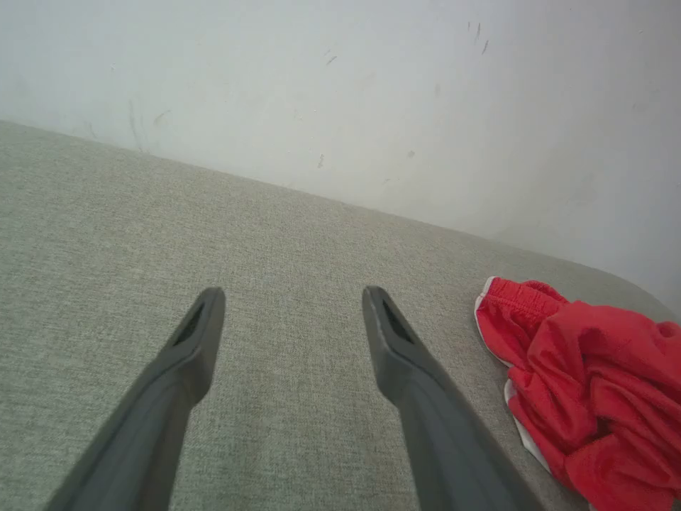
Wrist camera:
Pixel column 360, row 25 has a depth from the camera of 42.7 cm.
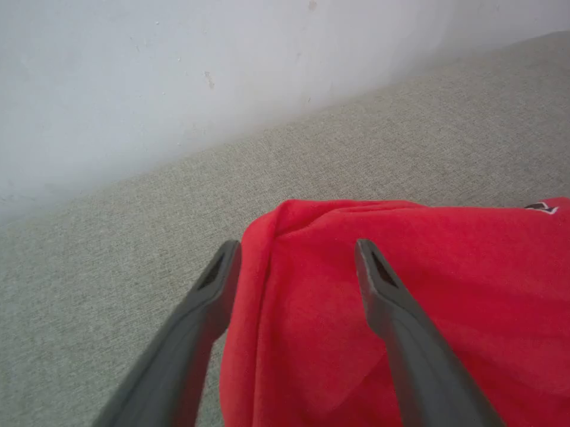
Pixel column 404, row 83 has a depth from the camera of 30.2 cm.
